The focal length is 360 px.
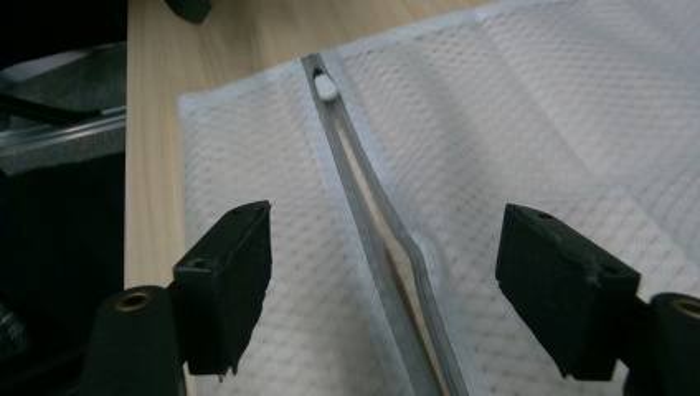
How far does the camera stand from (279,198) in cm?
17.3

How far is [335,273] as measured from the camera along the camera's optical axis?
0.152 metres

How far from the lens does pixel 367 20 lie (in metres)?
0.243

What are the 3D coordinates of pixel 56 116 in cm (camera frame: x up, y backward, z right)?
(24.3, -106.0, -87.1)

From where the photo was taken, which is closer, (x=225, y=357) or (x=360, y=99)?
(x=225, y=357)

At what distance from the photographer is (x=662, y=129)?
179mm

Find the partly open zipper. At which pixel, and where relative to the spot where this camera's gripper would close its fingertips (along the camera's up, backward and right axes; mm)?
(372,248), offset (-15, -44, 1)

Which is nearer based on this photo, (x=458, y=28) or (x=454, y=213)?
(x=454, y=213)

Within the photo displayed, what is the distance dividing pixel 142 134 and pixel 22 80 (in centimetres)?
141.9

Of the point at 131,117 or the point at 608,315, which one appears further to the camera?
the point at 131,117

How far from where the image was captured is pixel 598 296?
6.6 cm

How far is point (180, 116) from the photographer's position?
0.209 meters

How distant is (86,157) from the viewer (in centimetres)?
104.0

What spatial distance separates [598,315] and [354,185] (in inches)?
4.70

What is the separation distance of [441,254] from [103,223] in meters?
0.201

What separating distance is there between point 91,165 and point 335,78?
0.187 m

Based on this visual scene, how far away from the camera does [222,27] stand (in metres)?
0.251

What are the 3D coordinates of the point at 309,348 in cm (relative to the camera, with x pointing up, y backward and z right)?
(-5.8, -13.8, -1.5)
